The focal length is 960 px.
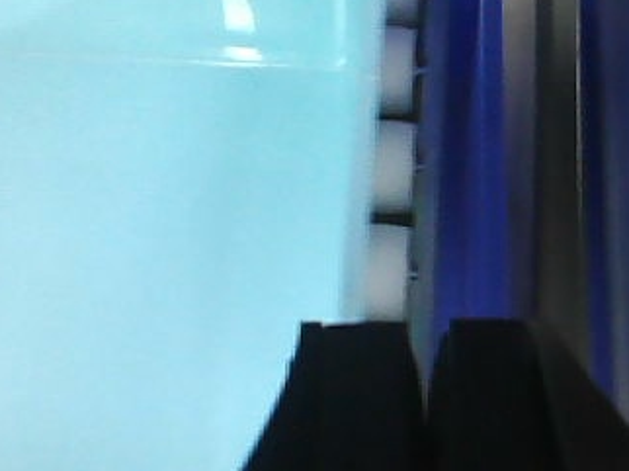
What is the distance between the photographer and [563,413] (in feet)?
0.310

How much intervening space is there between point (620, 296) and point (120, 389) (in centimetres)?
14.7

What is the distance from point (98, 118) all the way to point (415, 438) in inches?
9.18

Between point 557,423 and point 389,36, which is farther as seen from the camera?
point 389,36

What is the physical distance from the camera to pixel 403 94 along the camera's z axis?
0.307 meters

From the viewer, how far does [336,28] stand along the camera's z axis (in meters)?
0.296

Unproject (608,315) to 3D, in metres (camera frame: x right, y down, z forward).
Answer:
(0.088, 0.024, 0.287)

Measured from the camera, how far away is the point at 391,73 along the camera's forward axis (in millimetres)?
309

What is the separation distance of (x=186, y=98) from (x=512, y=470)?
23.3 centimetres

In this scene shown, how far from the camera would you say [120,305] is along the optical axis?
0.960 feet

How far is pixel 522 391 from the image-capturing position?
0.330 ft

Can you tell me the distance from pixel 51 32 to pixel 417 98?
116 mm

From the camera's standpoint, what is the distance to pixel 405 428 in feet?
0.312

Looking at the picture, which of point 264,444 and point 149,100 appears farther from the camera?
point 149,100

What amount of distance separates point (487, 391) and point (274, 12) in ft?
0.693

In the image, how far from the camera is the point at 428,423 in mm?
98

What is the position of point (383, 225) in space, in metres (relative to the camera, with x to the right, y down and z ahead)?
(0.021, -0.003, 0.297)

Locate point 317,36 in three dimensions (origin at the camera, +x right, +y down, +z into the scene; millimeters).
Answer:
(1, -62, 300)

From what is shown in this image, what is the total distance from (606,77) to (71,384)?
196 mm

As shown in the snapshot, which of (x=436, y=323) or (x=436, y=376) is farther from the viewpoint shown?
(x=436, y=323)

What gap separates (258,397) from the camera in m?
0.282
